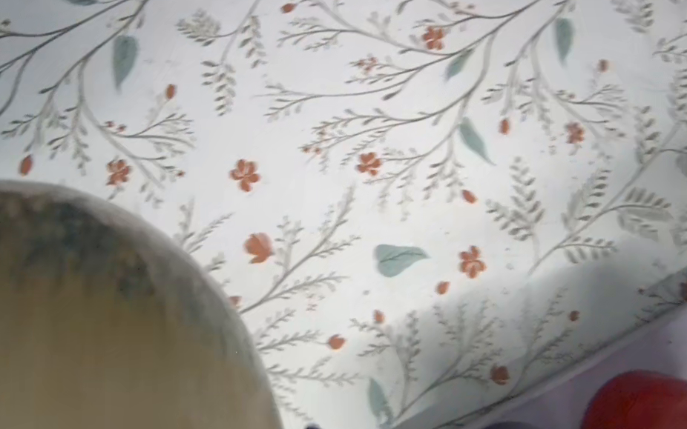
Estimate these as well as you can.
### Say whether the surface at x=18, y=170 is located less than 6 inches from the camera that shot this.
no

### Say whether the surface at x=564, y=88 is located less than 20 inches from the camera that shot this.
yes

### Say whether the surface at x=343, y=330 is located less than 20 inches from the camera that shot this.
yes

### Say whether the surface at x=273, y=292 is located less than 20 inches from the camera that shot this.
yes

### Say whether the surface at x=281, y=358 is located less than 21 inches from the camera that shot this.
yes

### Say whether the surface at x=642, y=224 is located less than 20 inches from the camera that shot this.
yes

